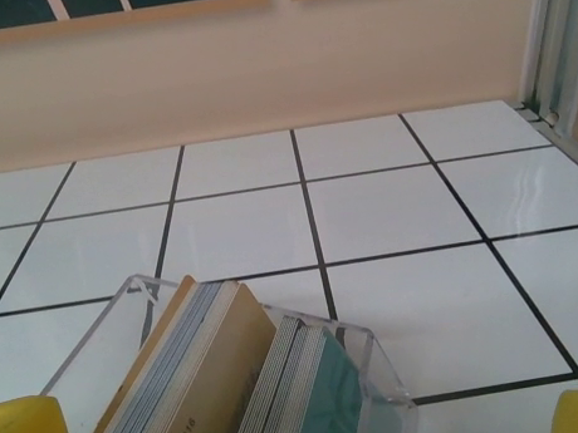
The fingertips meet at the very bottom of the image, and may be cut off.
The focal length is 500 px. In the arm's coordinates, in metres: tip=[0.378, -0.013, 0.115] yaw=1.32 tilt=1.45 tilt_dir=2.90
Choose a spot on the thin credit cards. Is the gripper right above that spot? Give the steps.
Thin credit cards: pixel (191, 414)
Going straight down, the gripper lands: below the image
Gap right in the image ≈ -0.039 m
Gap up in the image ≈ 0.033 m
Image right, in the arm's axes = (cos(yaw), sin(yaw)) = (cos(1.32), sin(1.32)) = (0.248, 0.969)
Image up, in the arm's axes = (-sin(yaw), cos(yaw)) = (-0.969, 0.248)
Move = gap right × image right + gap up × image up = -0.039 × (0.248, 0.969) + 0.033 × (-0.969, 0.248) = (-0.042, -0.030) m
Goal = tip + move = (0.378, -0.013) + (-0.042, -0.030) = (0.336, -0.043) m
Distance to move = √((-0.042)² + (-0.030)²) = 0.052 m
Lined up (within 0.02 m)? 0.052 ≥ 0.02, so no
